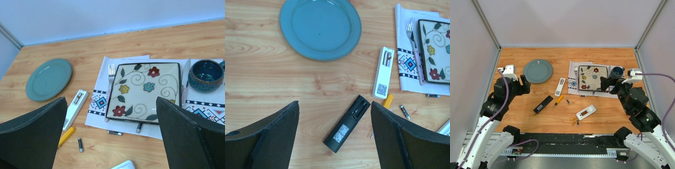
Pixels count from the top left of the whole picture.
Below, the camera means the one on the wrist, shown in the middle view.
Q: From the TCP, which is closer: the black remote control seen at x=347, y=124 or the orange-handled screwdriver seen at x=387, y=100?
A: Looks like the black remote control.
